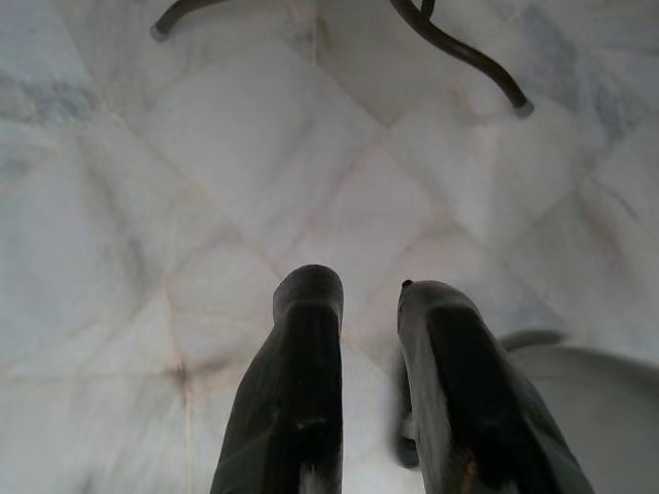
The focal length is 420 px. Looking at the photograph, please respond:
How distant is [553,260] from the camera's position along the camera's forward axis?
2.187 ft

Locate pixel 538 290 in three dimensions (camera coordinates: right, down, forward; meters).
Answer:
(0.324, 0.069, 0.661)

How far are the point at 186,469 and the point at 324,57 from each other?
71.5 centimetres

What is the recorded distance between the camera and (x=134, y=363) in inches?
26.09

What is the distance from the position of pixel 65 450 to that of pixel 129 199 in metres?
0.41

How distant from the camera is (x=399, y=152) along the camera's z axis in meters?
0.70

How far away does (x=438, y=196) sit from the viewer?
68.4 centimetres

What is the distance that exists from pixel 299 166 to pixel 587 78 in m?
0.53

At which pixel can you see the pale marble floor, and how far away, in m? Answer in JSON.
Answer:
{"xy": [206, 186], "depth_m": 0.697}

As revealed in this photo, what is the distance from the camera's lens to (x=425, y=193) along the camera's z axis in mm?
685

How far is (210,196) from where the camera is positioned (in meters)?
0.69

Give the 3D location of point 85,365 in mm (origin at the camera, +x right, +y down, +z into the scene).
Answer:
(-397, 191, 665)

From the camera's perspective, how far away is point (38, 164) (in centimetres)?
71.4

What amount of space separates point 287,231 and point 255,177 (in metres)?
0.11

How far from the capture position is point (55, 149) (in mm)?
716
